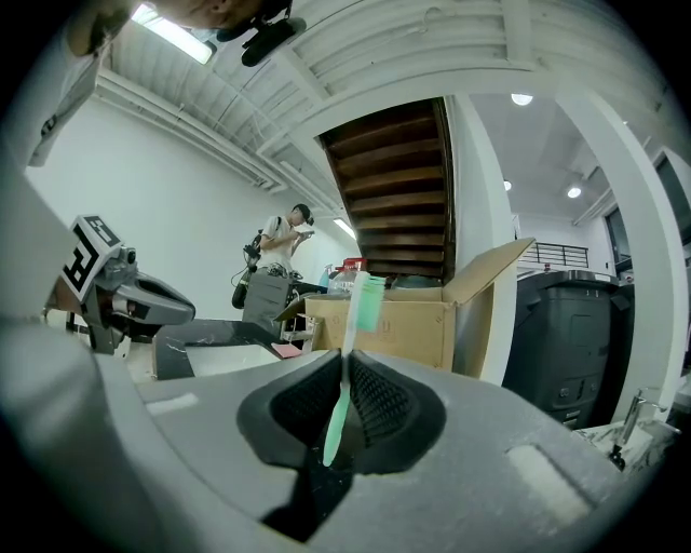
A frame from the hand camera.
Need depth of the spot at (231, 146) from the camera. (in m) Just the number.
1.45
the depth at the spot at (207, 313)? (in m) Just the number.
1.75
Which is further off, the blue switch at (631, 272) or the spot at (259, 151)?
not found
